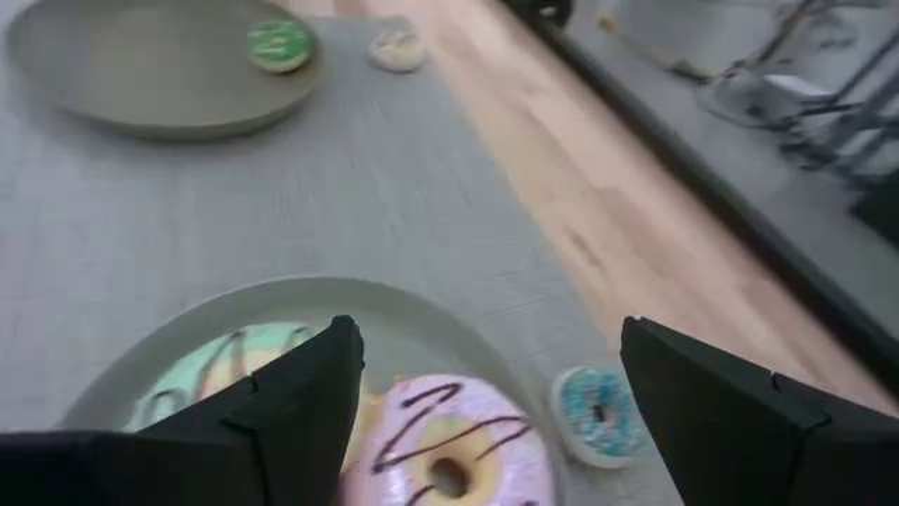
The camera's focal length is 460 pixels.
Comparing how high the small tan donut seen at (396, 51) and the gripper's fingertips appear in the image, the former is higher.
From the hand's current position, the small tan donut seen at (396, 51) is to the left.
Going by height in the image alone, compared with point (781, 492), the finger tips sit higher.
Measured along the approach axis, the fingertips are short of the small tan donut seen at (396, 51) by 34 cm.
